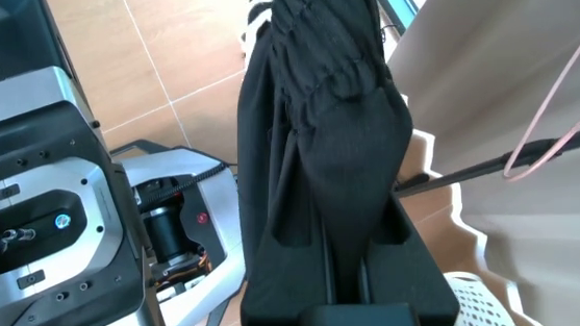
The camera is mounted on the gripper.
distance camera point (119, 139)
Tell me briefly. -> The distance from the camera to point (119, 139) is 1257 millimeters.
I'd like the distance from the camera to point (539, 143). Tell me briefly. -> The picture puts point (539, 143) at a depth of 431 millimeters.
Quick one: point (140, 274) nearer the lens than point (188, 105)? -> Yes.
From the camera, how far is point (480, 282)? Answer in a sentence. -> Relative to the camera, point (480, 282) sits at a depth of 819 millimeters.
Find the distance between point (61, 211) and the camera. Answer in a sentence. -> The estimated depth of point (61, 211) from the camera is 415 millimeters.
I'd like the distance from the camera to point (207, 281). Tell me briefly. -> Along the camera's viewing axis, point (207, 281) is 942 millimeters out.
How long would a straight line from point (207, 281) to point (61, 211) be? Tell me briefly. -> Straight-line distance, point (207, 281) to point (61, 211): 594 millimeters.
